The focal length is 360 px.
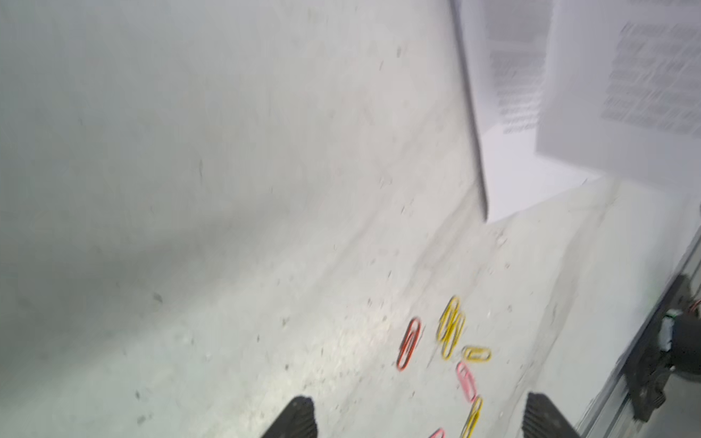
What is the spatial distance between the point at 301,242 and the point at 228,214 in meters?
0.033

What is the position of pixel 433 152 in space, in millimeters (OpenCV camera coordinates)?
(50, -37, 205)

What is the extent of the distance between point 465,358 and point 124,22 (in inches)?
8.97

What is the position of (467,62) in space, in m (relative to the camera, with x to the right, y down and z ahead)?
(0.075, -0.093, 0.215)

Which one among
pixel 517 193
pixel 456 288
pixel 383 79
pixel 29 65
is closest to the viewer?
pixel 29 65

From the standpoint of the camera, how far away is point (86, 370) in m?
0.137

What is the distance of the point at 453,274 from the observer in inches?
8.47

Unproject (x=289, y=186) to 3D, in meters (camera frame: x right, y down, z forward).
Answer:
(-0.025, -0.014, 0.166)

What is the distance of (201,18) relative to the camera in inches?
5.83

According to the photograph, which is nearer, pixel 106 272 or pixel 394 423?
pixel 106 272

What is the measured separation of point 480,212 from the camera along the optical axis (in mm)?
225

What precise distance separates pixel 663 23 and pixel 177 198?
199mm

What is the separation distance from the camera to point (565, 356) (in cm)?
27.8

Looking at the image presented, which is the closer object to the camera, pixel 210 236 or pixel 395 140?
pixel 210 236

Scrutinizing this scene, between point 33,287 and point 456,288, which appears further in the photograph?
point 456,288

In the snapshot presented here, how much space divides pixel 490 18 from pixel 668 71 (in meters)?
0.124

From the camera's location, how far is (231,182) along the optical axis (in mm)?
155

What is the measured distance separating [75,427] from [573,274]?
0.315 m

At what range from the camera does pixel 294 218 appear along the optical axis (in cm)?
16.7

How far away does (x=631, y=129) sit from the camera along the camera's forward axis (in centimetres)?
14.7

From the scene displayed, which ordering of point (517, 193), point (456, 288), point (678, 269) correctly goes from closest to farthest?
point (456, 288), point (517, 193), point (678, 269)

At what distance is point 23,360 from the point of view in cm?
13.0

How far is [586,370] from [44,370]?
1.166 ft
